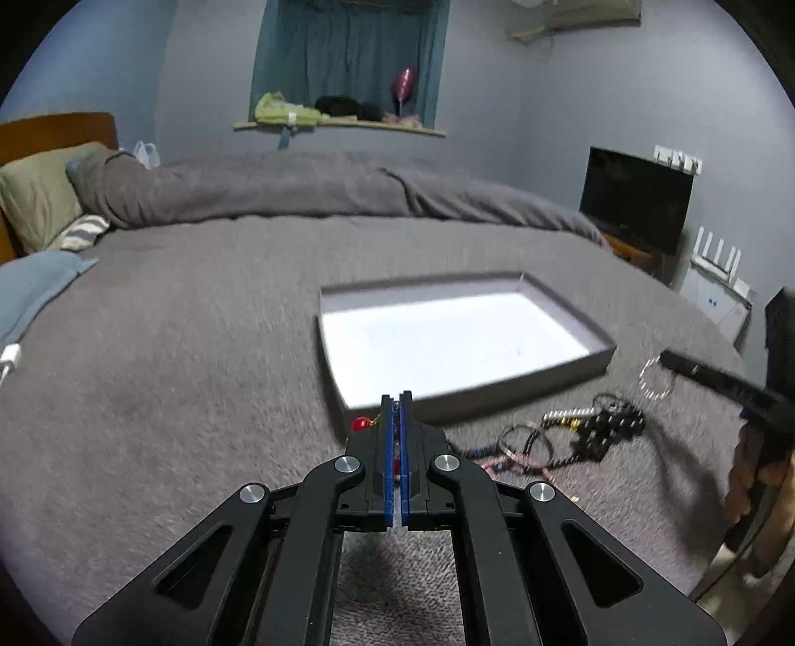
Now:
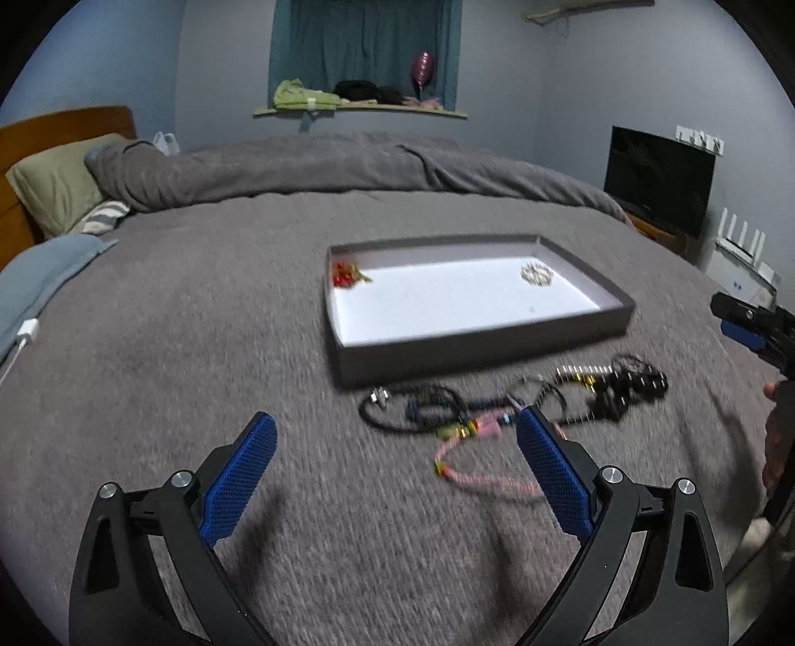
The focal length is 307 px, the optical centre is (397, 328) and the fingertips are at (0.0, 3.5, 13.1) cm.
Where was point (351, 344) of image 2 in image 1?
[356, 407]
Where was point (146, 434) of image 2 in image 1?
[154, 490]
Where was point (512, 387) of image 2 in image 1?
[503, 435]
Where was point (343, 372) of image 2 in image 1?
[346, 426]
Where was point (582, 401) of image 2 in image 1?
[567, 444]
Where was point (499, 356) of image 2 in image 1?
[491, 404]
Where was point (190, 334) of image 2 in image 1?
[183, 377]
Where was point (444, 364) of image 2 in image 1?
[440, 416]
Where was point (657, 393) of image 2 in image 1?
[635, 430]
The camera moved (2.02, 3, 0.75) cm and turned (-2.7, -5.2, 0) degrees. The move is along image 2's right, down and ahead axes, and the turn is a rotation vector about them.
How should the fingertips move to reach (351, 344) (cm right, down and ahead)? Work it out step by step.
Match in image 1: (356, 407)
Lens distortion: small
With the camera's turn undone = (356, 407) rotated by (2.7, 5.2, 0) degrees = (384, 391)
Parallax in y = 391 - 344 = 47 px
Pixels from centre = 391 - 328 = 63 px
Depth = (focal length · move down - pixels from centre · move ahead) / parallax = (307 · 3 - 63 · 0.75) / 47 = (921 - 47.25) / 47 = 873.75 / 47 = 18.6 cm
Right of the camera = (x - centre x) · depth / focal length = (351 - 397) · 18.6 / 307 = -2.8 cm
Down from the camera = (y - centre y) · depth / focal length = (344 - 328) · 18.6 / 307 = 1.0 cm
From the fingertips = (right, down, depth) - fingertips = (-2.8, 1.0, 18.6) - (0.0, 3.5, 13.1) = (-2.8, -2.5, 5.5) cm
Would closing now pinch that exact spot? no
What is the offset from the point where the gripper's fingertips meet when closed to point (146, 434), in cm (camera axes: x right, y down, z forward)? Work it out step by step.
Match in image 1: (154, 490)
Lens distortion: significant, but it mostly cancels in the depth
With the camera's turn undone = (154, 490) rotated by (2.7, 5.2, 0) degrees = (201, 463)
Parallax in x = 201 - 146 = 55 px
Pixels from centre = 201 - 397 = -196 px
Depth = (focal length · move right - pixels from centre · move ahead) / parallax = (307 · 2.02 - (-196) · 0.75) / 55 = (620.14 - (-147)) / 55 = 767.14 / 55 = 13.9 cm
Right of the camera ≈ -16.2 cm
Down from the camera ≈ 6.8 cm
From the fingertips = (right, down, depth) - fingertips = (-16.2, 6.8, 13.9) - (0.0, 3.5, 13.1) = (-16.2, 3.3, 0.8) cm
Would closing now pinch that exact spot? no
